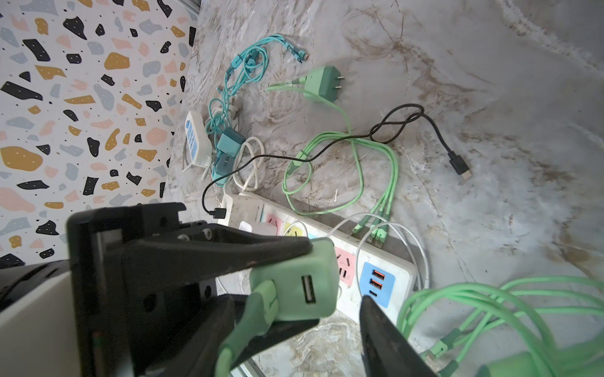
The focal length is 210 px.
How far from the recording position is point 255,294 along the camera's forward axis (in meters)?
0.091

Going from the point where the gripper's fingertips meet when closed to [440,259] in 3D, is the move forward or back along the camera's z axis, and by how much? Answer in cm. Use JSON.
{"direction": "forward", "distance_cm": 12.5}

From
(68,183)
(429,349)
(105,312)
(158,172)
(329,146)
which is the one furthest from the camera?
(158,172)

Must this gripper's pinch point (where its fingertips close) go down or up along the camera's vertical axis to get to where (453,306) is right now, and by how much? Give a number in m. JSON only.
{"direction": "down", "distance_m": 0.060}

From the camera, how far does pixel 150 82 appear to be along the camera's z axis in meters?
0.663

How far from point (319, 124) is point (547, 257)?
0.276 metres

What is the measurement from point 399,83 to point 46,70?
0.794 metres

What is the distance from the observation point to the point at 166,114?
71.6 cm

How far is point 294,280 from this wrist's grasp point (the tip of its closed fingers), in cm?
1.1

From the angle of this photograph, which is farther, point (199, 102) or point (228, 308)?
point (199, 102)

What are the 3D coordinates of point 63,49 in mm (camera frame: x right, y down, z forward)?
(-582, -319, 523)

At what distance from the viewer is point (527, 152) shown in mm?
188

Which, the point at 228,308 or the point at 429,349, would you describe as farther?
the point at 429,349

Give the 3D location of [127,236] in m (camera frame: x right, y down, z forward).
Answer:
(-0.082, 0.022, 0.102)

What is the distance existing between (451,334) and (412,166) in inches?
6.42

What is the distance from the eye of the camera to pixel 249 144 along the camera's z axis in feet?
1.429

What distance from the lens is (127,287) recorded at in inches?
3.35

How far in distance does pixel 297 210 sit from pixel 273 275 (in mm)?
225

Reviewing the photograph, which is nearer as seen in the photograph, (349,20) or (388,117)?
(388,117)

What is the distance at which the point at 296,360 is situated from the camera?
31.9 cm

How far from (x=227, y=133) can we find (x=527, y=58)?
0.418 m

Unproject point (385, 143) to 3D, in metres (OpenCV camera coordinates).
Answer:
(0.110, -0.051, 0.262)

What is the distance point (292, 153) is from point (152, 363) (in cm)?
30.4

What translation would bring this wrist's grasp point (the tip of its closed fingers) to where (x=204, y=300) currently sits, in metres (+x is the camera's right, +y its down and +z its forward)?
(-0.057, 0.013, 0.032)

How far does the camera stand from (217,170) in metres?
0.409

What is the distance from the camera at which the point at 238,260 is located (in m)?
0.092

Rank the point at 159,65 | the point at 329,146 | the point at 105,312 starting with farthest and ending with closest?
the point at 159,65
the point at 329,146
the point at 105,312
